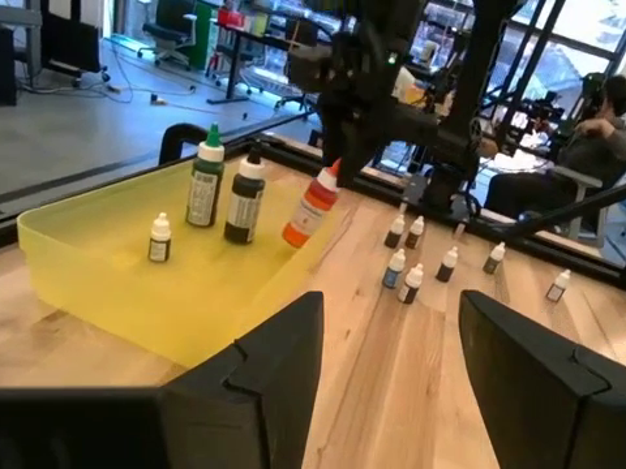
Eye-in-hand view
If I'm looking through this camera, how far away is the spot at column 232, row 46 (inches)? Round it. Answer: roughly 181 inches
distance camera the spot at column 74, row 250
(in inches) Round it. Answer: roughly 12 inches
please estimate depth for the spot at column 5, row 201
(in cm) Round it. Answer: roughly 208 centimetres
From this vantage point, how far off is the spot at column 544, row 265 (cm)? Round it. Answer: roughly 69 centimetres
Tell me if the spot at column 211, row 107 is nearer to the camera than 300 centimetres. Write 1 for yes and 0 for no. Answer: 0
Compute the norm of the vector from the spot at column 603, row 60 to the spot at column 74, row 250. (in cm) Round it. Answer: roughly 407 centimetres
